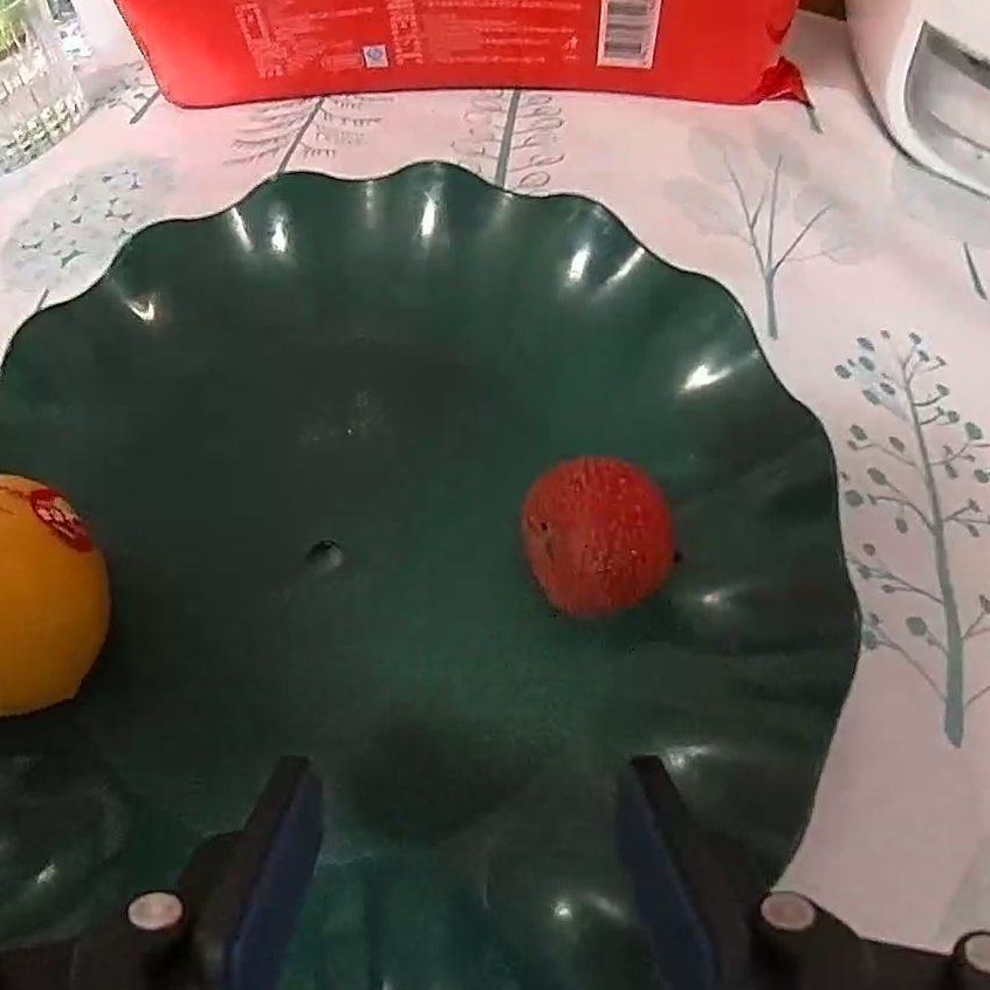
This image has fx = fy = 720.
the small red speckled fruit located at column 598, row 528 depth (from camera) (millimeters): 137
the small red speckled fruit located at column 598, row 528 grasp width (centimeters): 3.0
